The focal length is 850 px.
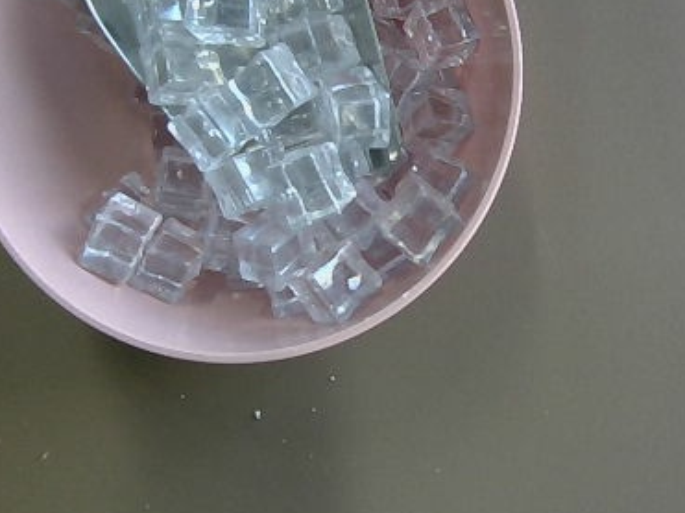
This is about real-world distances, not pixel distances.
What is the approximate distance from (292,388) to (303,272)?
0.314 feet

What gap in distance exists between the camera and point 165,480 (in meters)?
0.40

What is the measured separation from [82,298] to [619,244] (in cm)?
22.2

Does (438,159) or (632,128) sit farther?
(632,128)

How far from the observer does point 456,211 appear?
0.31m

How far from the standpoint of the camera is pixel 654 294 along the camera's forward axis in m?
0.37

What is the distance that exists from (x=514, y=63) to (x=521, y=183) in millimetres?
102

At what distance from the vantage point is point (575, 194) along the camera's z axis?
37.3cm

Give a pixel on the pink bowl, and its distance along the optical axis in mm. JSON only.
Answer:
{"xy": [34, 124], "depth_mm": 340}

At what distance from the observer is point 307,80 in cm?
30.1

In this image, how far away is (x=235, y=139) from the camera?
12.12 inches

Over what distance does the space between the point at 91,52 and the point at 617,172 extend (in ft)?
0.76

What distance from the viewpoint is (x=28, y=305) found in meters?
0.41

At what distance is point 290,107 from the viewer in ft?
0.98

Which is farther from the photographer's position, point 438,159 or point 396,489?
point 396,489

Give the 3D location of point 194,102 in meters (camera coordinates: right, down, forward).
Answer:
(-0.052, -0.055, 0.309)

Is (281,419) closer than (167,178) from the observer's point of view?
No

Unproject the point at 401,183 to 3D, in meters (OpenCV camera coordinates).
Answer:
(0.022, -0.027, 0.316)
